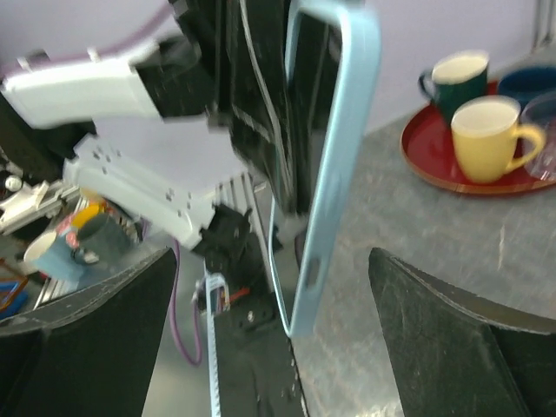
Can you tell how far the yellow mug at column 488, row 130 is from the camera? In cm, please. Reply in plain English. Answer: The z-distance from the camera to the yellow mug at column 488, row 130 is 45.5 centimetres.
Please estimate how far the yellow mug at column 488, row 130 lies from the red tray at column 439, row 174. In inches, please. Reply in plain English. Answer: Taking depth into account, the yellow mug at column 488, row 130 and the red tray at column 439, row 174 are 5.0 inches apart.
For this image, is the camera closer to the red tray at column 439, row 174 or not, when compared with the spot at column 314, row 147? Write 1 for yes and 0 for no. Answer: 0
